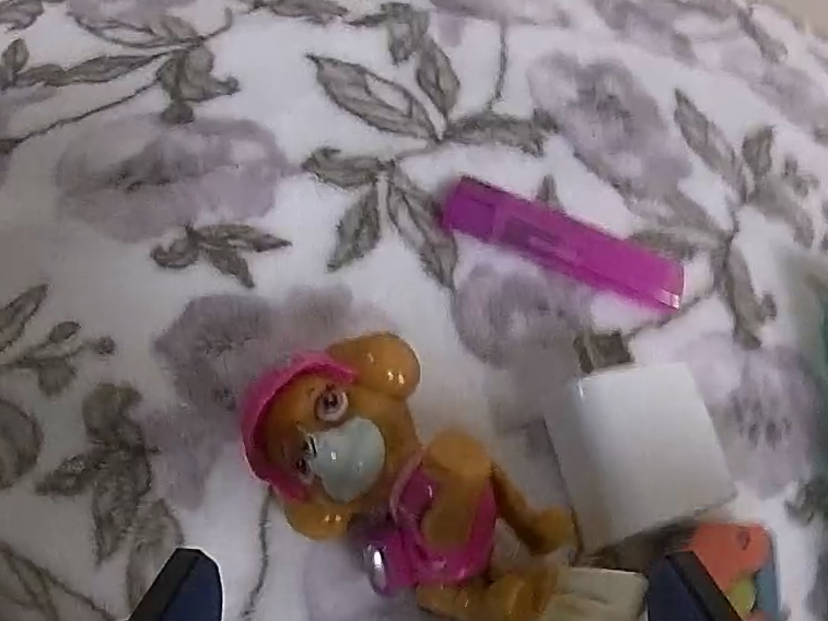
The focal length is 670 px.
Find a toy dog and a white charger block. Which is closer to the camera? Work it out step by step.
Toy dog: at (331, 438), depth ≈ 13.4 cm
White charger block: at (636, 438), depth ≈ 16.1 cm
Depths: 13.4 < 16.1
Closer: toy dog
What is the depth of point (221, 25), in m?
0.22
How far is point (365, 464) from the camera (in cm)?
13.6
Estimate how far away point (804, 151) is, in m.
0.27
